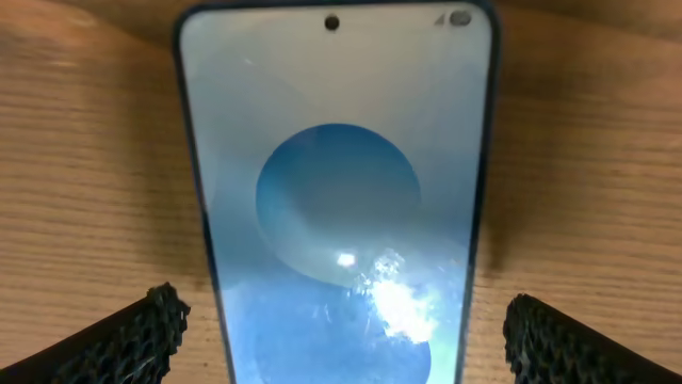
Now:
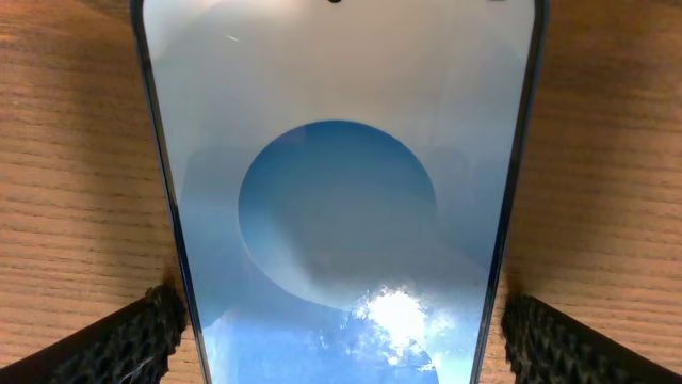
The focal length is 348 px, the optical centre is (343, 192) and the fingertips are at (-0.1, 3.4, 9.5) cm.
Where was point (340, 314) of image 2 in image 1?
[343, 290]
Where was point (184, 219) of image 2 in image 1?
[212, 209]
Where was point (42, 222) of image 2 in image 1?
[89, 216]
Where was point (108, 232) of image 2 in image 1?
[144, 223]
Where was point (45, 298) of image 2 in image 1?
[89, 283]
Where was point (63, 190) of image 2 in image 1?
[108, 188]
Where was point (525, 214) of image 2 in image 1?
[497, 201]
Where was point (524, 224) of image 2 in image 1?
[496, 209]
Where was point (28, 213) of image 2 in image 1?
[78, 209]
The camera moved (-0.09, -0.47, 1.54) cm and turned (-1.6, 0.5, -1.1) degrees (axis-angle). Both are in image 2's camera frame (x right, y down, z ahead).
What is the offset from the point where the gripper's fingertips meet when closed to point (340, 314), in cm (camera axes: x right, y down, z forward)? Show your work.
In image 1: (343, 290)
Lens distortion: small
With the camera's turn undone = (343, 290) rotated by (1.6, -0.5, 1.1) degrees = (338, 280)
Parallax in y = 280 − 314 = -34 px
Pixels from centre = 280 − 192 = 88 px
Depth = (focal length × move down − pixels from centre × move ahead) / parallax = (348 × (-0.47) − 88 × 1.54) / (-34) = (-163.56 − 135.52) / (-34) = -299.08 / (-34) = 8.8 cm
Right of the camera = (x − centre x) × depth / focal length = (340 − 343) × 8.8 / 348 = -0.1 cm
Down from the camera = (y − centre y) × depth / focal length = (314 − 192) × 8.8 / 348 = 3.1 cm
Offset = (right, down, depth) − fingertips = (-0.1, 3.1, 8.8) − (-0.1, 3.4, 9.5) = (0.0, -0.3, -0.7) cm
Between the fingers? yes
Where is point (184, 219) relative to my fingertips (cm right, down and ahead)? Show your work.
In image 1: (212, 209)
Lens distortion: small
With the camera's turn undone = (212, 209) rotated by (1.6, -0.5, 1.1) degrees = (208, 197)
Parallax in x = 208 − 184 = 24 px
Pixels from centre = 208 − 343 = -135 px
Depth = (focal length × move right − pixels from centre × move ahead) / parallax = (348 × (-0.09) − (-135) × 1.54) / 24 = (-31.32 − (-207.9)) / 24 = 176.58 / 24 = 7.4 cm
Right of the camera = (x − centre x) × depth / focal length = (184 − 343) × 7.4 / 348 = -3.4 cm
Down from the camera = (y − centre y) × depth / focal length = (219 − 192) × 7.4 / 348 = 0.6 cm
Offset = (right, down, depth) − fingertips = (-3.4, 0.6, 7.4) − (-0.1, 3.4, 9.5) = (-3.3, -2.8, -2.1) cm
Between the fingers? no
